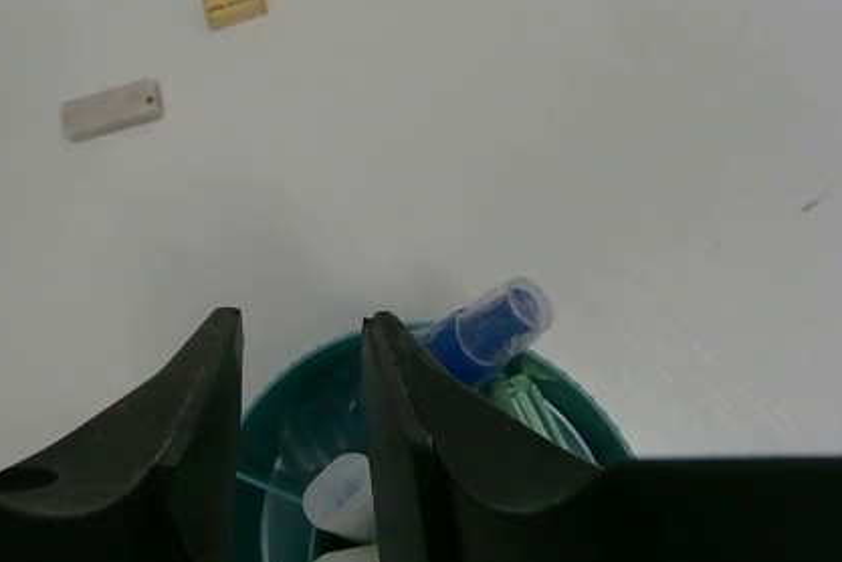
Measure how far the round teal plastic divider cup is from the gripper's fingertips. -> Approximately 16.1 cm.
